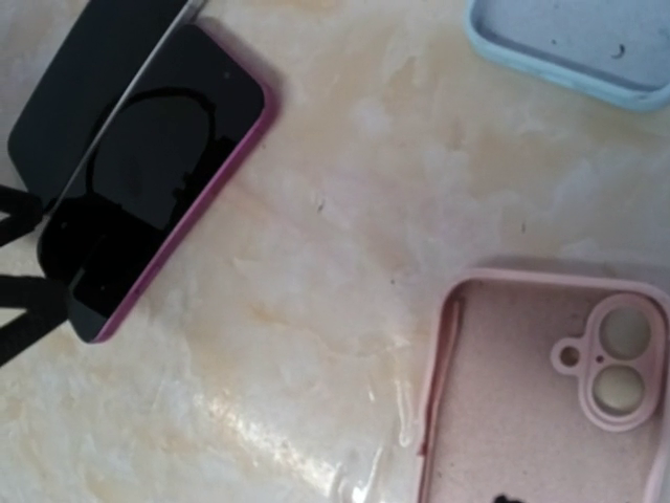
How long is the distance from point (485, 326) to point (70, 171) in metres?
0.21

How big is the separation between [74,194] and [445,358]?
0.623 ft

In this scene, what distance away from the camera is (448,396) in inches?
6.85

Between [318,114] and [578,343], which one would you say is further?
[318,114]

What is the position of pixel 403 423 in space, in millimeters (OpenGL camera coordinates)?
(26, -60, -180)

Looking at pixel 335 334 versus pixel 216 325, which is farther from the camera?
pixel 216 325

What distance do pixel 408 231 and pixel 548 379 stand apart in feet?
0.22

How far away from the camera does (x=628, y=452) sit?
148 mm

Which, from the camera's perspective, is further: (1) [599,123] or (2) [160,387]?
(2) [160,387]

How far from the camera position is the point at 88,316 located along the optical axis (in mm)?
237

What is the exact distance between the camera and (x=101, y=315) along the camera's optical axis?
234 mm

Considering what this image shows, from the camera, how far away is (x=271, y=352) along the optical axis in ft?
0.67

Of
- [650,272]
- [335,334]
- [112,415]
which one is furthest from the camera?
[112,415]

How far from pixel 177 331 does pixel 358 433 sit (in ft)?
0.29

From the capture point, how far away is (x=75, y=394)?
0.25 metres

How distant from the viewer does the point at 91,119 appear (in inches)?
9.64

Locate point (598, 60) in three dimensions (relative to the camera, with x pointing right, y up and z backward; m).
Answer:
(0.087, 0.062, -0.157)

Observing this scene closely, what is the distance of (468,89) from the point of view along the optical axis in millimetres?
179

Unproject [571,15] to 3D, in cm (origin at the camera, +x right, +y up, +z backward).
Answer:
(8.1, 8.0, -16.2)

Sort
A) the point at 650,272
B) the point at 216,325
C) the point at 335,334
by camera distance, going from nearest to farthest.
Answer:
the point at 650,272
the point at 335,334
the point at 216,325

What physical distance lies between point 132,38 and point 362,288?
0.16 metres

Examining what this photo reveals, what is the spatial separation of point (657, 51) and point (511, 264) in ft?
0.28

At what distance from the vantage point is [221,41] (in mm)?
222
